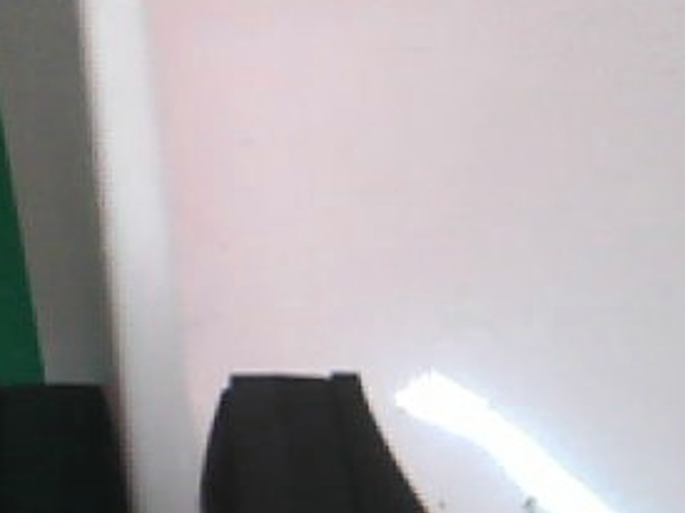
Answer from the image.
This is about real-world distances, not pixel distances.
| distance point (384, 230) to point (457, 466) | 3.9 centimeters |
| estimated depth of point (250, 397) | 10.3 centimeters |
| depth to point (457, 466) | 20.4 centimeters |
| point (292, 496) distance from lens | 9.2 centimeters |
